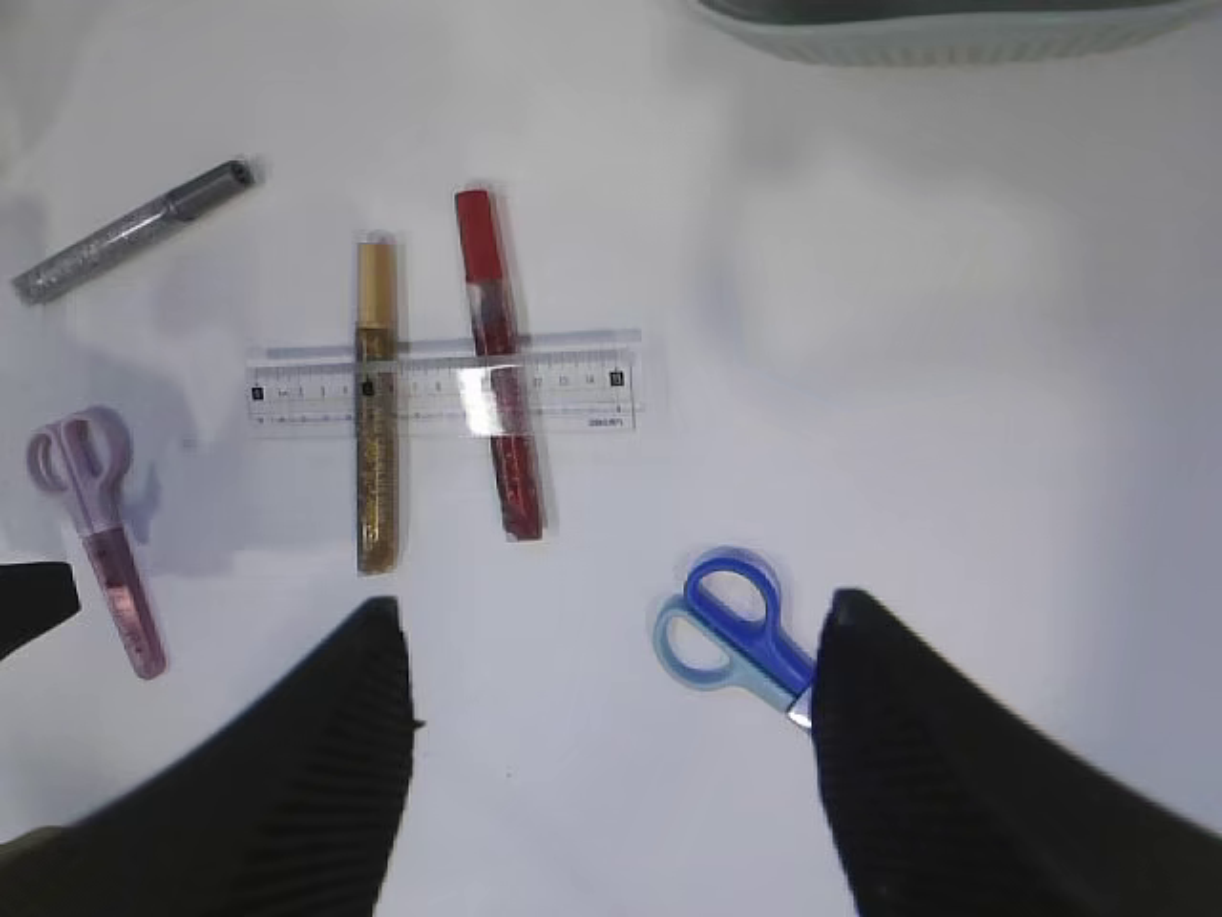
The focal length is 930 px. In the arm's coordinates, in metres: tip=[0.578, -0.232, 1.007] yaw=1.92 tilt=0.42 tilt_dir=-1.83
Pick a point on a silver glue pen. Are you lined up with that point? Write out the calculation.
Silver glue pen: at (155, 220)
Spot straight below the gripper: (811, 386)
Offset right in the picture ≈ -0.267 m
Offset up in the picture ≈ 0.057 m
Picture right, in the arm's axes = (cos(yaw), sin(yaw)) = (cos(1.92), sin(1.92)) = (-0.342, 0.940)
Picture up, in the arm's axes = (-sin(yaw), cos(yaw)) = (-0.940, -0.342)
Move = offset right · picture right + offset up · picture up = -0.267 · (-0.342, 0.940) + 0.057 · (-0.940, -0.342) = (0.038, -0.270) m
Goal = tip + move = (0.578, -0.232) + (0.038, -0.270) = (0.616, -0.502) m
Distance to move = √(0.038² + (-0.270)²) = 0.273 m
Lined up (within 0.02 m)? 0.273 ≥ 0.02, so no
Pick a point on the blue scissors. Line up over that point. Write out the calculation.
Blue scissors: at (766, 663)
Spot straight below the gripper: (811, 386)
Offset right in the picture ≈ -0.011 m
Offset up in the picture ≈ -0.097 m
Picture right, in the arm's axes = (cos(yaw), sin(yaw)) = (cos(1.92), sin(1.92)) = (-0.342, 0.940)
Picture up, in the arm's axes = (-sin(yaw), cos(yaw)) = (-0.940, -0.342)
Move = offset right · picture right + offset up · picture up = -0.011 · (-0.342, 0.940) + (-0.097) · (-0.940, -0.342) = (0.095, 0.023) m
Goal = tip + move = (0.578, -0.232) + (0.095, 0.023) = (0.673, -0.209) m
Distance to move = √(0.095² + 0.023²) = 0.098 m
Lined up to begin with (within 0.02 m)? 0.098 ≥ 0.02, so no
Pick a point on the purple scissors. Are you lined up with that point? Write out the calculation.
Purple scissors: at (69, 469)
Spot straight below the gripper: (811, 386)
Offset right in the picture ≈ -0.327 m
Offset up in the picture ≈ -0.052 m
Picture right, in the arm's axes = (cos(yaw), sin(yaw)) = (cos(1.92), sin(1.92)) = (-0.342, 0.940)
Picture up, in the arm's axes = (-sin(yaw), cos(yaw)) = (-0.940, -0.342)
Move = offset right · picture right + offset up · picture up = -0.327 · (-0.342, 0.940) + (-0.052) · (-0.940, -0.342) = (0.161, -0.290) m
Goal = tip + move = (0.578, -0.232) + (0.161, -0.290) = (0.739, -0.522) m
Distance to move = √(0.161² + (-0.290)²) = 0.332 m
Lined up (within 0.02 m)? 0.332 ≥ 0.02, so no
